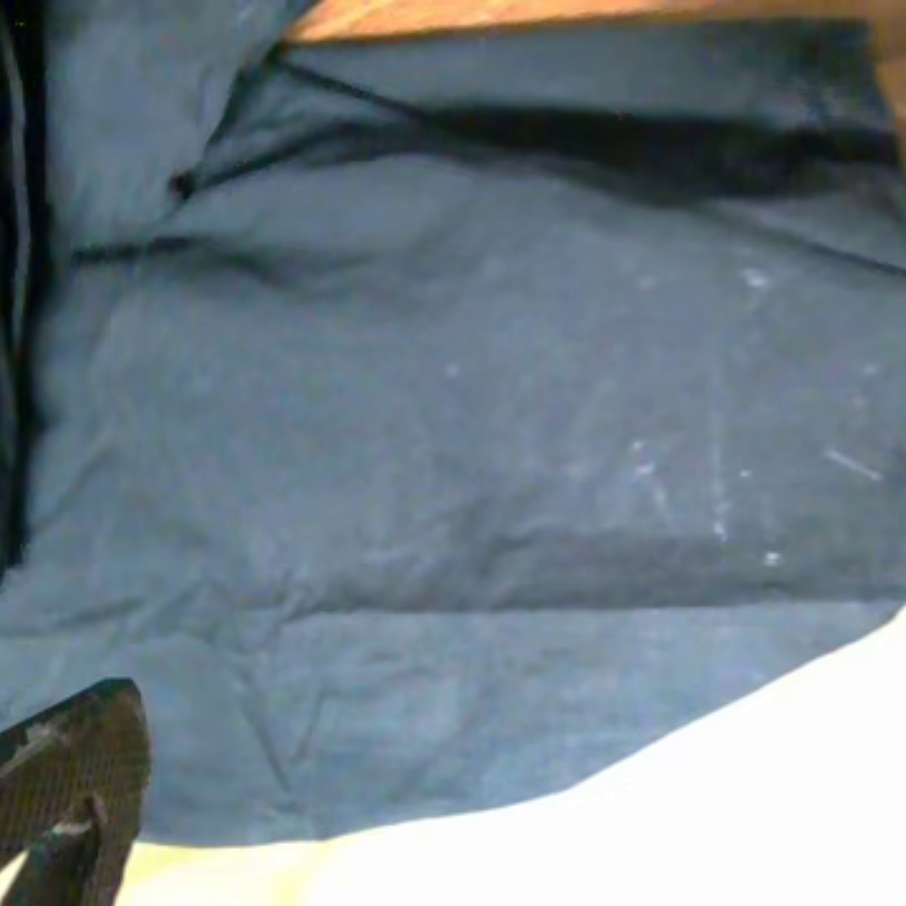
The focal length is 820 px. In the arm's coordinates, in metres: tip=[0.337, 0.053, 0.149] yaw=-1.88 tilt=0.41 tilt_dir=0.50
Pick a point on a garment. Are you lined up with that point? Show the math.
Garment: pixel (393, 391)
Going straight down, the gripper lands at: (707, 490)
Gap right in the image: about -0.103 m
Gap up in the image: about 0.027 m
Image right, in the arm's axes = (cos(yaw), sin(yaw)) = (cos(-1.88), sin(-1.88)) = (-0.304, -0.953)
Image up, in the arm's axes = (-sin(yaw), cos(yaw)) = (0.953, -0.304)
Move = gap right * image right + gap up * image up = -0.103 * (-0.304, -0.953) + 0.027 * (0.953, -0.304) = (0.057, 0.090) m
Goal = tip + move = (0.337, 0.053) + (0.057, 0.090) = (0.394, 0.143) m
Length of the move = sqrt(0.057^2 + 0.090^2) = 0.107 m
Lined up (within 0.02 m)? 0.107 >= 0.02, so no
